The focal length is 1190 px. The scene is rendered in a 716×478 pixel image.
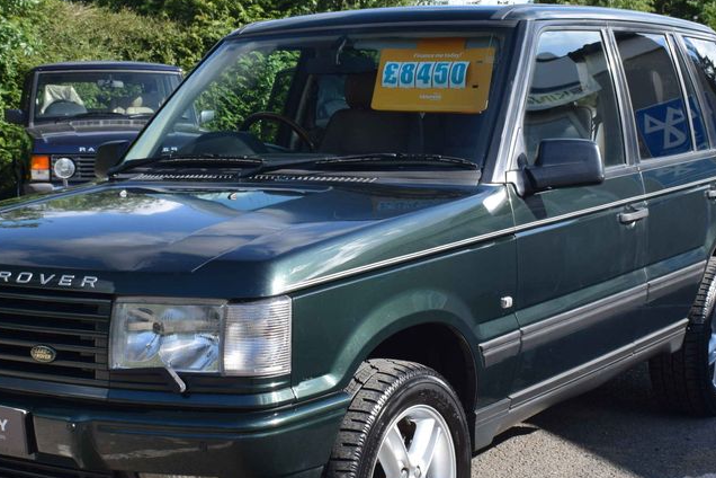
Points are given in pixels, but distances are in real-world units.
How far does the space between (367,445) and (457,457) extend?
1.87 ft

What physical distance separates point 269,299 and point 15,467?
91 centimetres

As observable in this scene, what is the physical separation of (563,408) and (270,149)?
2.35 metres

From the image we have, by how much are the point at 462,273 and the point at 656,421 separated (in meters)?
2.45

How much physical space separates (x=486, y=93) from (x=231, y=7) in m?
17.7

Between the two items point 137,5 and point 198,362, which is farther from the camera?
point 137,5

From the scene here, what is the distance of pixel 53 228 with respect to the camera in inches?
142

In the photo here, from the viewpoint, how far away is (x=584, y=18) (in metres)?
4.96

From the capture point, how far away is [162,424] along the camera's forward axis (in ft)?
10.0

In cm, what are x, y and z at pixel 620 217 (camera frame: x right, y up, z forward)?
(105, 9, 478)

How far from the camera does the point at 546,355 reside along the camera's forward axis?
4.29 metres

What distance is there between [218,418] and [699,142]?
133 inches

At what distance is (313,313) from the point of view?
3.21 metres

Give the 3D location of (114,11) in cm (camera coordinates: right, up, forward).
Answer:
(-469, 436, 2310)

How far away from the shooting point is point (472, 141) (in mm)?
4220

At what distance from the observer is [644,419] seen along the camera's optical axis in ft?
19.2

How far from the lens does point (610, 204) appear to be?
4.72m

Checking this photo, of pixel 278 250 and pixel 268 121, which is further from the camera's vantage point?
pixel 268 121

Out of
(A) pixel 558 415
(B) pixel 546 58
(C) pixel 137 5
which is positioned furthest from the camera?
(C) pixel 137 5

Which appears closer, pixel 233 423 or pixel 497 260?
pixel 233 423

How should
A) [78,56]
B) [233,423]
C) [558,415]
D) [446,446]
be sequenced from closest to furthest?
[233,423] < [446,446] < [558,415] < [78,56]

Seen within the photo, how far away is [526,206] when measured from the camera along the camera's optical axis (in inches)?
165

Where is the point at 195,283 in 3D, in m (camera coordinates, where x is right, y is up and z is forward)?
(-0.42, -0.12, 3.10)
